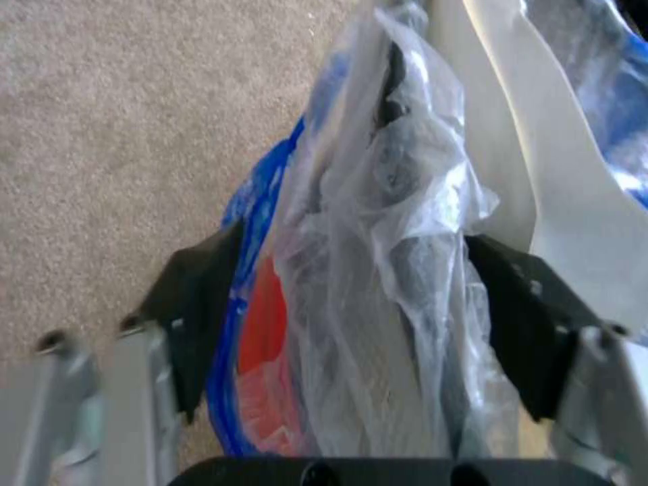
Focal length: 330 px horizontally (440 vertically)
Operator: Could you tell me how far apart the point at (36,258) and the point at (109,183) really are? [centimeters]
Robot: About 7.0cm, straight-line.
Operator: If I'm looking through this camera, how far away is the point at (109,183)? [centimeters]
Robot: Close to 28.8cm.
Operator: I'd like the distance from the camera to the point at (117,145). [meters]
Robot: That's 0.301m.
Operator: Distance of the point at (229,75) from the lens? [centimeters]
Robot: Depth: 39.3cm.
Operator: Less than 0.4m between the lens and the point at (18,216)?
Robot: Yes
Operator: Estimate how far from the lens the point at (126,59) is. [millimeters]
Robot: 332mm from the camera.
